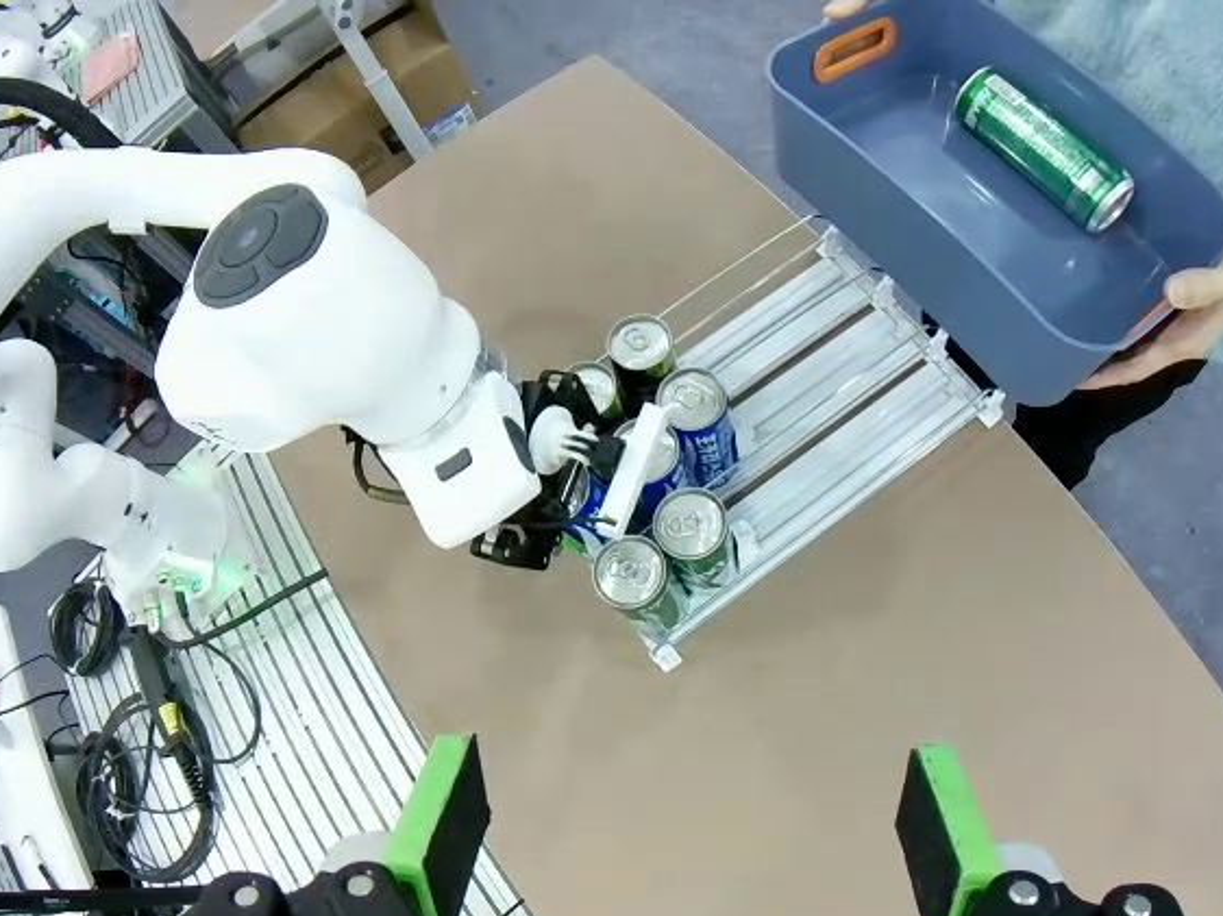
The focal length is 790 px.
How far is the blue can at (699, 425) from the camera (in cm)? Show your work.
Real span ≈ 4.0 cm
Opposite edges: (677, 435), (727, 413)
Apparent span = √((727 - 677)² + (435 - 413)²) = 55 px
Depth = focal length × real span / apparent span = 790 × 4.0 / 55 = 57.5 cm
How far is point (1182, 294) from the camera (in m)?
0.363
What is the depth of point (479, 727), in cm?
66.7
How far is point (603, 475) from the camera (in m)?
0.437
